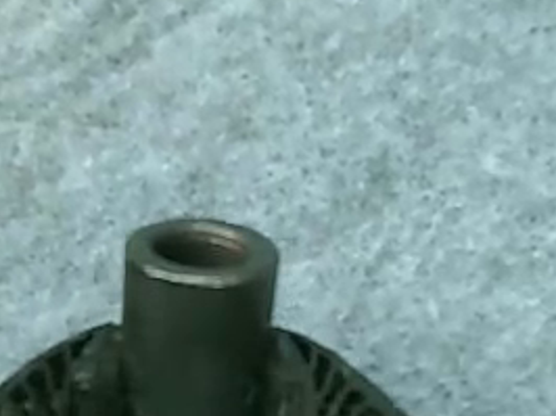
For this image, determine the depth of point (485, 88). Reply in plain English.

In camera coordinates, point (485, 88) has a depth of 152 mm.

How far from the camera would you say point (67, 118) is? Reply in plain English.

From the lens, point (67, 118) is about 158 mm away.

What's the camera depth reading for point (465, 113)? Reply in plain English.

Looking through the camera, point (465, 113) is about 153 mm away.

